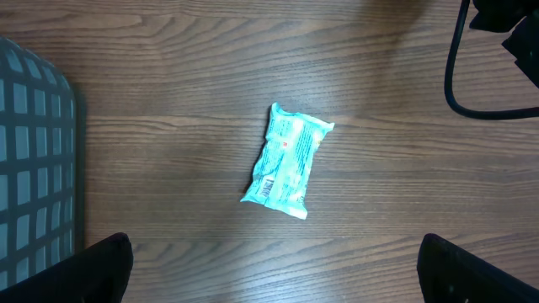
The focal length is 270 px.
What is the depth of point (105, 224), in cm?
34.5
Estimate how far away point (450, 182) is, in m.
0.37
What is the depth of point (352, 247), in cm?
36.8
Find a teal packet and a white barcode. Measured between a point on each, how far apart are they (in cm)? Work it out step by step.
Teal packet: pixel (296, 133), depth ~ 32.6 cm
White barcode: pixel (268, 184), depth ~ 32.9 cm
Gap in the image plane ~ 7.0 cm
Depth gap = 32.9 - 32.6 = 0.3 cm
Straight-line distance = sqrt(gap in the image plane**2 + depth gap**2) = sqrt(7.0**2 + 0.3**2) = 7.0 cm
